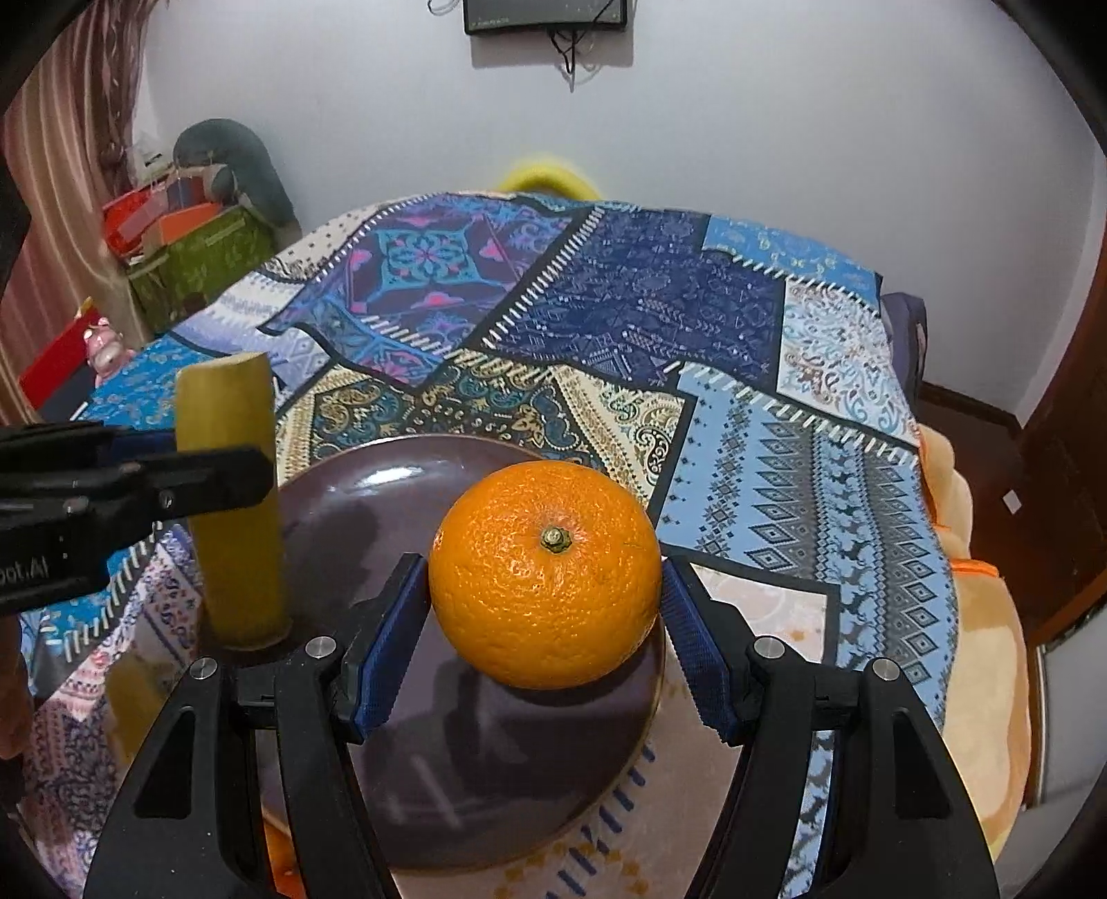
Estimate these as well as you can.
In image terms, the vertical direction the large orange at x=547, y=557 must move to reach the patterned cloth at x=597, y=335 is up.
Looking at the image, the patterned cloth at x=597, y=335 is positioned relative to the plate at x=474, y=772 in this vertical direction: up.
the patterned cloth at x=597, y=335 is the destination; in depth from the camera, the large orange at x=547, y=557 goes farther
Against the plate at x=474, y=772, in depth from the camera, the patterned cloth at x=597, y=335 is farther.
